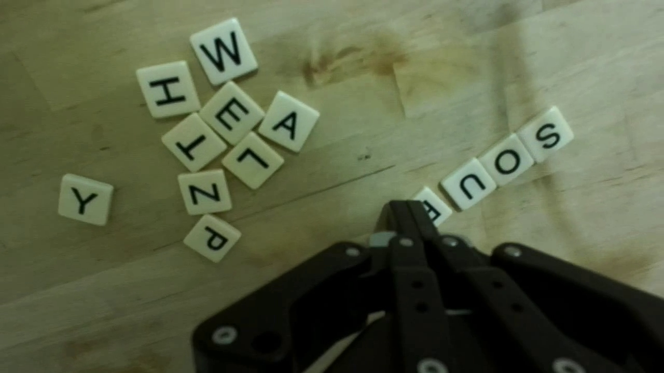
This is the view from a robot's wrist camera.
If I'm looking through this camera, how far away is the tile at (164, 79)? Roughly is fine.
About 14 cm
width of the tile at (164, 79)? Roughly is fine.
About 2 cm
